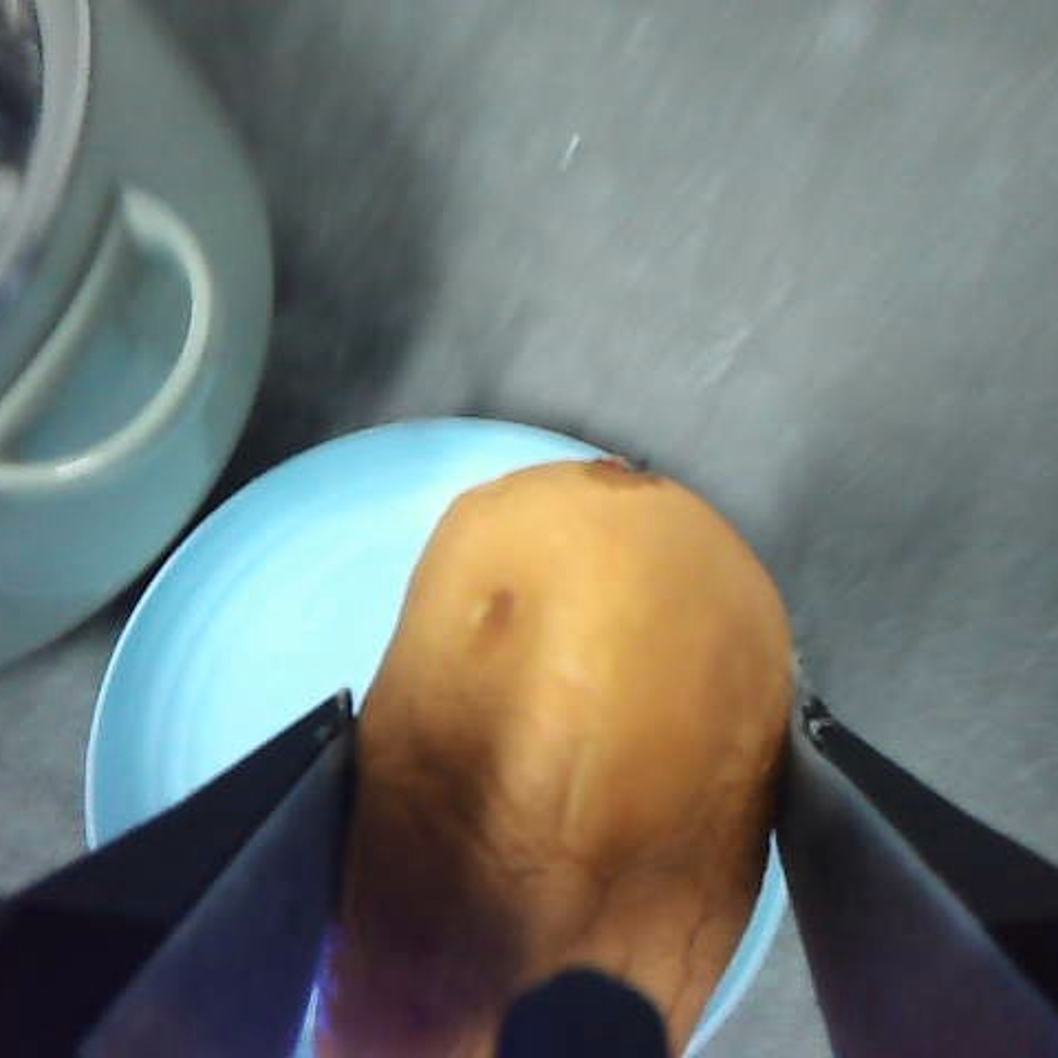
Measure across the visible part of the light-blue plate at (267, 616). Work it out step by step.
True size: about 15.6 cm
Edges: (87, 813), (466, 420)
Size in pixels = sqrt((466 - 87)^2 + (813 - 420)^2) = 546 px
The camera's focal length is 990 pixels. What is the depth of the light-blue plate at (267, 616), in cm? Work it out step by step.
Depth = focal length * true size / size in pixels = 990 * 15.6 / 546 = 28.3 cm
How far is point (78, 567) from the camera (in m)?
0.27
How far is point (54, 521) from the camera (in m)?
0.25
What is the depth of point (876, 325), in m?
0.33
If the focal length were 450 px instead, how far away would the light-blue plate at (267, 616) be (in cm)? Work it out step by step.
Depth = focal length * true size / size in pixels = 450 * 15.6 / 546 = 12.9 cm
